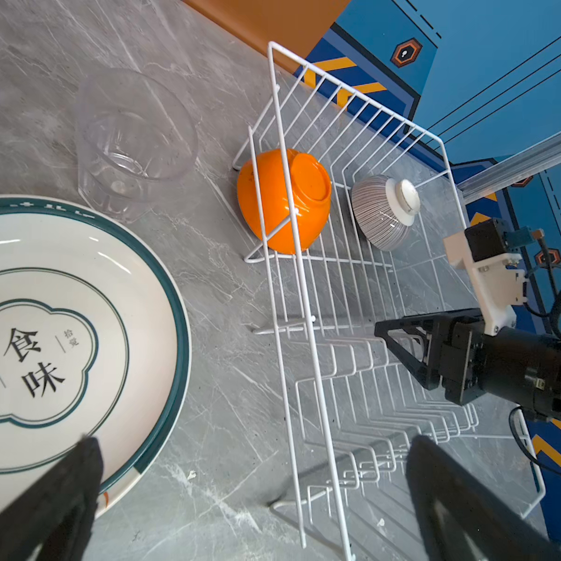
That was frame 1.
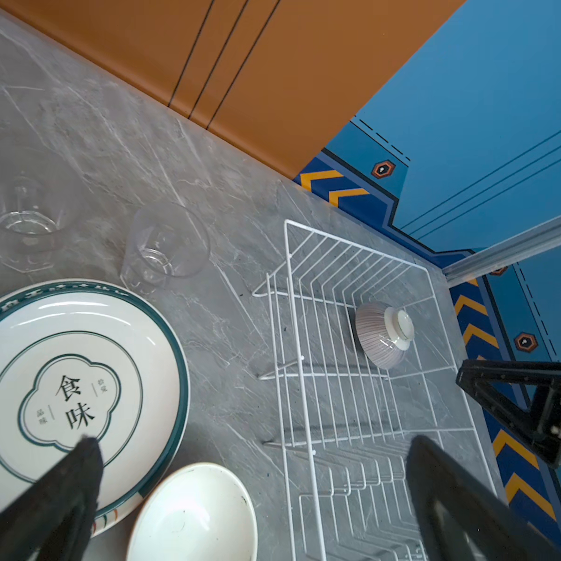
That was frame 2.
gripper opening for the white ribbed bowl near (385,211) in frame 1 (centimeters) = 9.5
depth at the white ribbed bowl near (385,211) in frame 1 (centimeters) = 44.2
